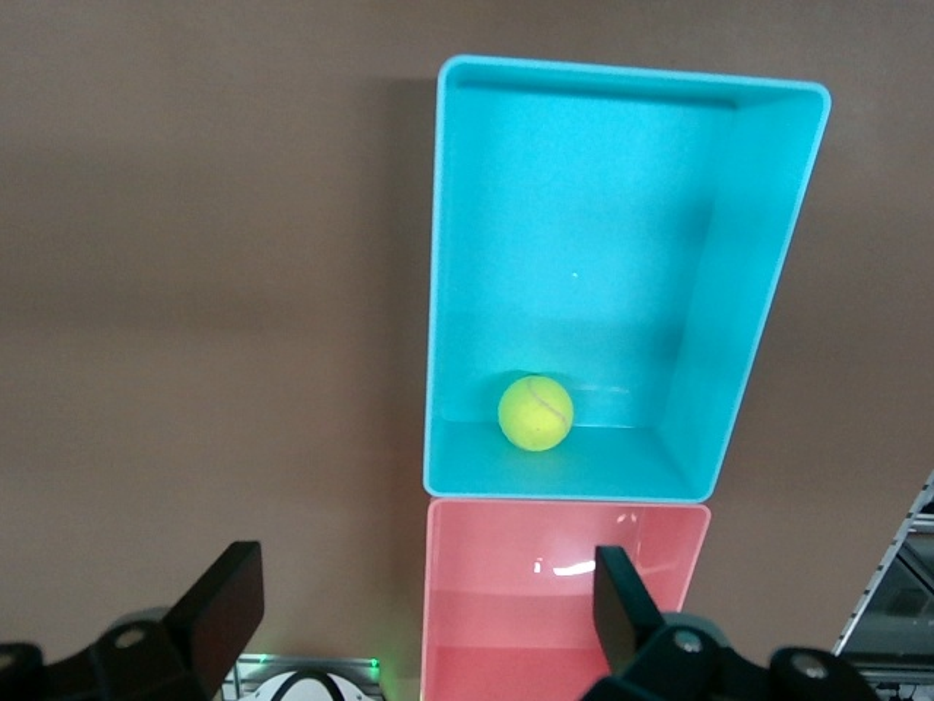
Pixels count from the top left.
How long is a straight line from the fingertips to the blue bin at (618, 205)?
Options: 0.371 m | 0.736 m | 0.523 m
0.371 m
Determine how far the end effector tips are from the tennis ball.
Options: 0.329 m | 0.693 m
0.329 m
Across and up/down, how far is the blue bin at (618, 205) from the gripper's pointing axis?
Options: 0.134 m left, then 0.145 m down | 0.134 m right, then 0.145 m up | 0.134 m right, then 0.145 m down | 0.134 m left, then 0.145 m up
0.134 m right, then 0.145 m up
